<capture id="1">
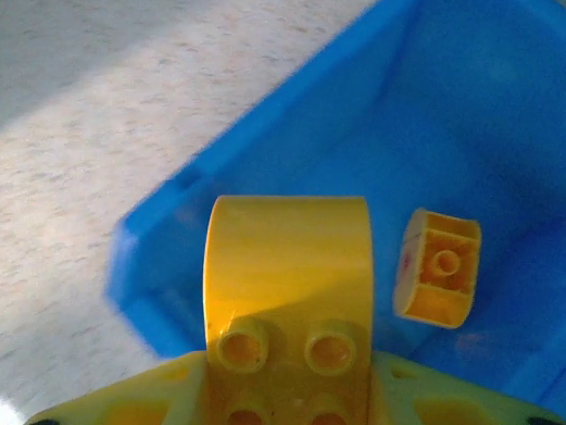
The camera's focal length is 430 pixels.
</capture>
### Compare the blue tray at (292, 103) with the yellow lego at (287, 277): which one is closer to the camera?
yellow lego

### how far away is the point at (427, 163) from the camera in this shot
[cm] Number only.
28.3

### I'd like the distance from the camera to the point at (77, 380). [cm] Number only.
25.0

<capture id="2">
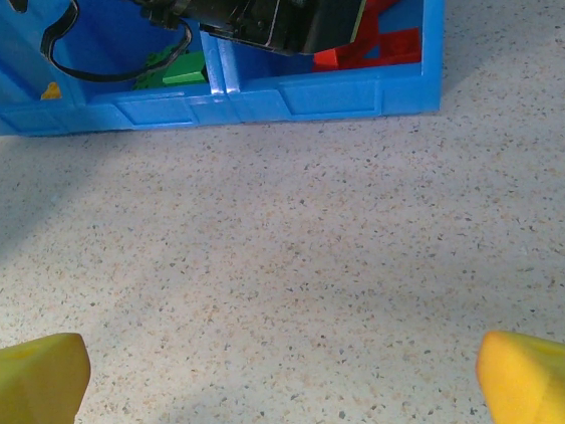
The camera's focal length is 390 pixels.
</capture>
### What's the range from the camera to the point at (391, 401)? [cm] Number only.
21.5

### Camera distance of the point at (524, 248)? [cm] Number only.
23.5

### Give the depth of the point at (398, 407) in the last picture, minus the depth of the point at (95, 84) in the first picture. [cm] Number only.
-8.4

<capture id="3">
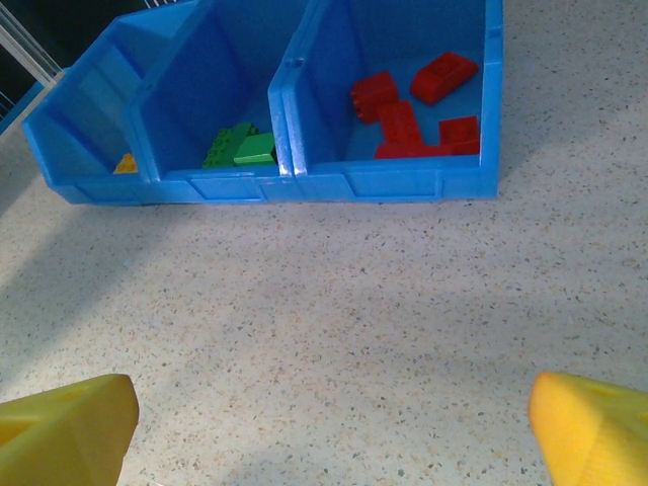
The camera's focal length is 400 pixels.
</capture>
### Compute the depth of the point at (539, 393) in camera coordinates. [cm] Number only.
9.0

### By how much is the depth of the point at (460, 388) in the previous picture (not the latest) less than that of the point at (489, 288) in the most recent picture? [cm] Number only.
6.9

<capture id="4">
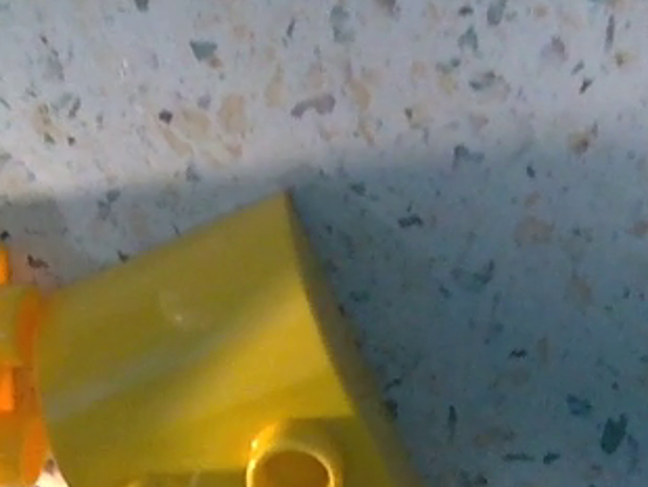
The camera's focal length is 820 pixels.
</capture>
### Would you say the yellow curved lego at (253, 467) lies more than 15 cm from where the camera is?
No

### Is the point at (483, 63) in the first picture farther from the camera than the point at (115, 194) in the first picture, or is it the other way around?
point at (115, 194) in the first picture

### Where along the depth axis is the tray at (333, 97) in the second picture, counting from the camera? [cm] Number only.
27.9

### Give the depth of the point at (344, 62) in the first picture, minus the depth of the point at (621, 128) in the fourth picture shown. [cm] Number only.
9.3

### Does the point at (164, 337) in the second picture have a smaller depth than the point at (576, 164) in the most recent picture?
No

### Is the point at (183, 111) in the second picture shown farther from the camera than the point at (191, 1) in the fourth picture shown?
Yes

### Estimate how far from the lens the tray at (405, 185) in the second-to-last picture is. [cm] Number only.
30.2

